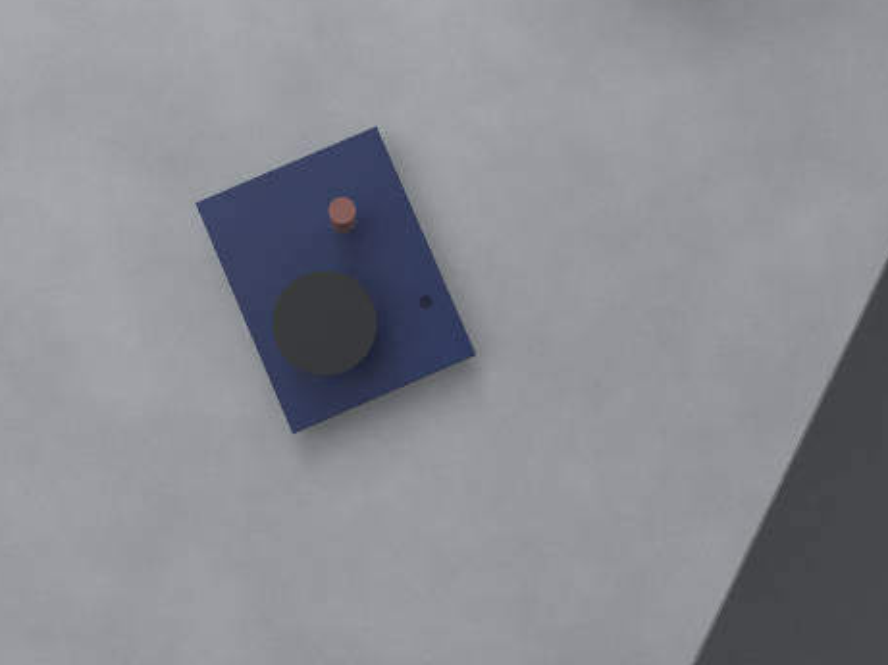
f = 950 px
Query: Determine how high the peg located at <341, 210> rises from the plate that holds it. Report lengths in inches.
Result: About 1 inch.
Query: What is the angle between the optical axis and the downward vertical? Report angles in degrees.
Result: About 6 degrees.
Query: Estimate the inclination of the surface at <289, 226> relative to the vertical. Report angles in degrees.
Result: About 90 degrees.
